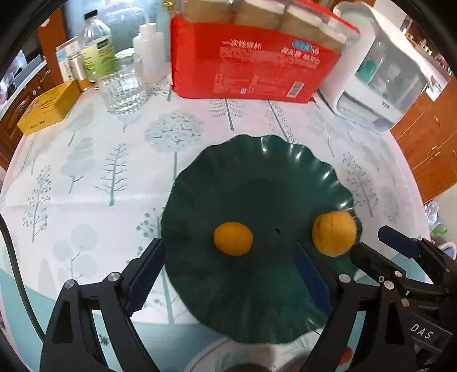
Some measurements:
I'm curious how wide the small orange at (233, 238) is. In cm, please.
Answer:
~4cm
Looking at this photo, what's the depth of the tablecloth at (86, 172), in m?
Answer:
~0.19m
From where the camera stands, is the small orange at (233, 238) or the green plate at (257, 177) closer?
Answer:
the small orange
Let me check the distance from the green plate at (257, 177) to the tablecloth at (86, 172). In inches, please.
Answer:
~9in
